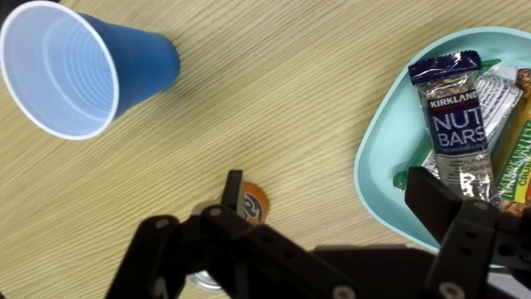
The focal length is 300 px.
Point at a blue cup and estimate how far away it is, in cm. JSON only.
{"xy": [85, 65], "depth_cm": 26.3}
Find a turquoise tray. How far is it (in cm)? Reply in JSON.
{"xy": [395, 133], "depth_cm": 28.5}
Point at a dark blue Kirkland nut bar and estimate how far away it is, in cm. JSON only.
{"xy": [443, 75], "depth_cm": 22.8}
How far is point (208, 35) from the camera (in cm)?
30.1
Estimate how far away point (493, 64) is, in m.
0.246
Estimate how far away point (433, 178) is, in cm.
14.2
